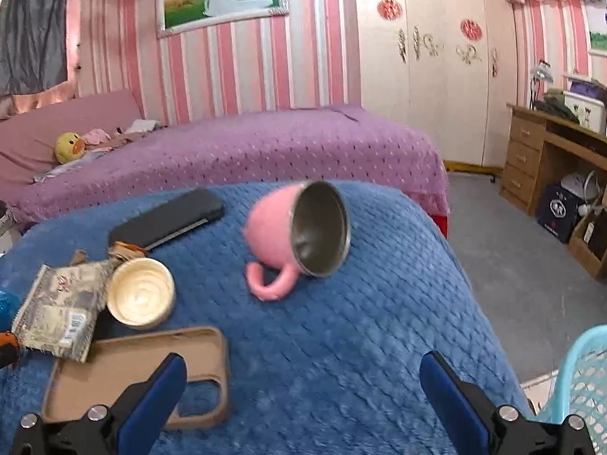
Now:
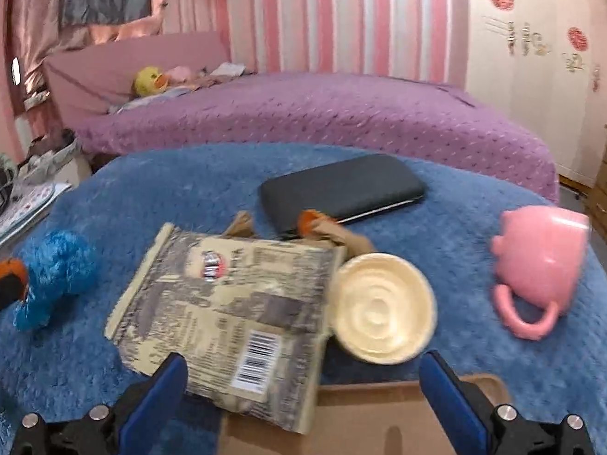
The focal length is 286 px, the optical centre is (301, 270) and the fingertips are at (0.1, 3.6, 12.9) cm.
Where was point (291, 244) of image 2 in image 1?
[97, 263]
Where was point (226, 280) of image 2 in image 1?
[66, 290]
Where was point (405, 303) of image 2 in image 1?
[158, 288]
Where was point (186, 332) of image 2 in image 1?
[46, 321]
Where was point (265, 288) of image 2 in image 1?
[82, 290]
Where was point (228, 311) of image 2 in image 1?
[63, 305]
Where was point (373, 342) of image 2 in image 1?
[136, 314]
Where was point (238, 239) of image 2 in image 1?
[75, 266]
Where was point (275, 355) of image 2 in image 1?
[81, 324]
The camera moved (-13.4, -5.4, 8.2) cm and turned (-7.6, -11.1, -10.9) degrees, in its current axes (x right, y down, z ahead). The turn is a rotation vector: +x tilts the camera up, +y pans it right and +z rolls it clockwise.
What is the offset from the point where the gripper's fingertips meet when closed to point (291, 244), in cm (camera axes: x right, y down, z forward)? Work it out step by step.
Same point in image 1: (97, 263)
Lens distortion: too large to triangulate
Depth ≈ 16.1 cm
Right of the camera = (x - centre x) * depth / focal length = (291 - 301) * 16.1 / 286 = -0.6 cm
Down from the camera = (y - centre y) * depth / focal length = (244 - 270) * 16.1 / 286 = -1.5 cm
Offset = (right, down, depth) - fingertips = (-0.6, -1.5, 16.1) - (0.1, 3.6, 12.9) = (-0.7, -5.1, 3.2) cm
Would the fingertips close on that exact spot? no
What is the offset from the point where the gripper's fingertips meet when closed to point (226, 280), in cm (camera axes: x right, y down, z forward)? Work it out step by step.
Same point in image 1: (66, 290)
Lens distortion: too large to triangulate
Depth ≈ 15.2 cm
Right of the camera = (x - centre x) * depth / focal length = (226 - 301) * 15.2 / 286 = -4.0 cm
Down from the camera = (y - centre y) * depth / focal length = (280 - 270) * 15.2 / 286 = 0.5 cm
Offset = (right, down, depth) - fingertips = (-4.0, 0.5, 15.2) - (0.1, 3.6, 12.9) = (-4.1, -3.1, 2.3) cm
Would the fingertips close on that exact spot? no
